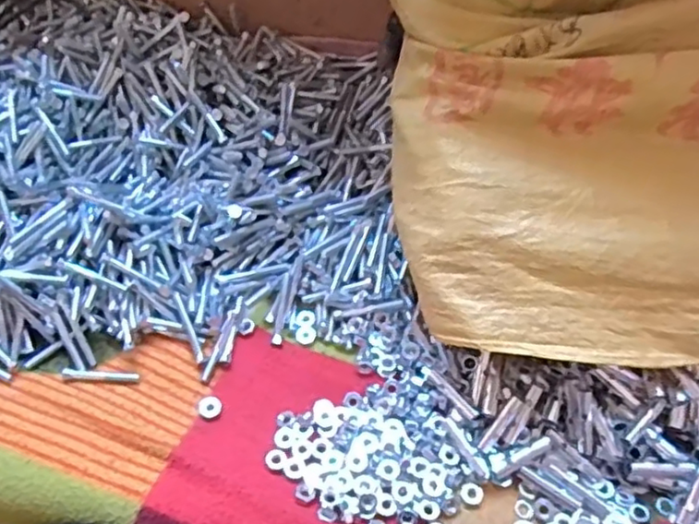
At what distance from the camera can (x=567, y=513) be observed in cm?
43.4

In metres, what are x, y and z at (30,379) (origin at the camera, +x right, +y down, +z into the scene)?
(-0.239, 0.088, 0.478)

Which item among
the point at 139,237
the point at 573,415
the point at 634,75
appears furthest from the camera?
the point at 139,237

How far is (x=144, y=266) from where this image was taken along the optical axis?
51.2cm

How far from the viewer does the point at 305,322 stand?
51.7cm

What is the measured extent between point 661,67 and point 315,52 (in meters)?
0.336

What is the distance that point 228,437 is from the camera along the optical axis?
45.5 cm

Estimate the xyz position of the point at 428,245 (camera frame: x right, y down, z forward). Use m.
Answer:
(0.054, -0.011, 0.441)

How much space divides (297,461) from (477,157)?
0.790 feet

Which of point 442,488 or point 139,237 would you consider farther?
point 139,237

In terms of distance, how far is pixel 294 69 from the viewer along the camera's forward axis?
621 millimetres

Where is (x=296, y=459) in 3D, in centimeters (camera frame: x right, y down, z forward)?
(-3.6, 13.7, 44.7)

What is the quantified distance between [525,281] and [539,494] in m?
0.144

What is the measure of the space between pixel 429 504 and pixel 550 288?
0.162 meters

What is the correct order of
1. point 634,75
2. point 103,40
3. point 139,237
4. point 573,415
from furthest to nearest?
point 103,40 > point 139,237 > point 573,415 > point 634,75

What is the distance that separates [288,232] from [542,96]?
0.741 feet

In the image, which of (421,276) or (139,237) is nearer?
(421,276)

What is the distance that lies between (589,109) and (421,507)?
278 millimetres

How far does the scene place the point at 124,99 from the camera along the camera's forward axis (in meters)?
0.579

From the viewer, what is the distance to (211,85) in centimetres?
56.7

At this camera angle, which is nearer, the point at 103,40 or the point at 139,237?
the point at 139,237

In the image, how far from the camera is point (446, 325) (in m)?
0.433

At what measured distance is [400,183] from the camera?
0.465 metres
